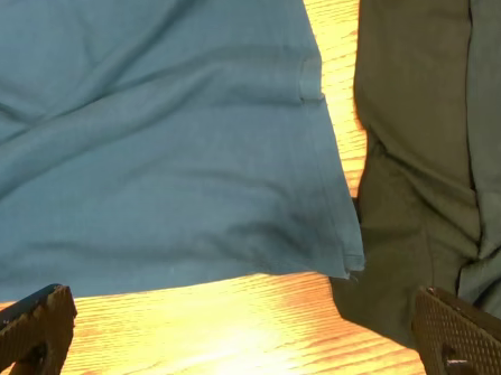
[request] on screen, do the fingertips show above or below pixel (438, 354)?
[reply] above
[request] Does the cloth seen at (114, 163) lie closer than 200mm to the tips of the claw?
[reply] no
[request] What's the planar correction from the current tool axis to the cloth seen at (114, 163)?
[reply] left by 5in, down by 3in
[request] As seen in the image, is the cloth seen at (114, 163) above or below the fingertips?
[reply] above
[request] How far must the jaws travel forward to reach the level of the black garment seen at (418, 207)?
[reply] 8in
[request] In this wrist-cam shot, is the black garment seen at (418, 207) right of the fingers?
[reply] yes
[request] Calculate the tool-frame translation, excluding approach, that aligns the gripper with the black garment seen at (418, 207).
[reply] right by 6in, down by 4in
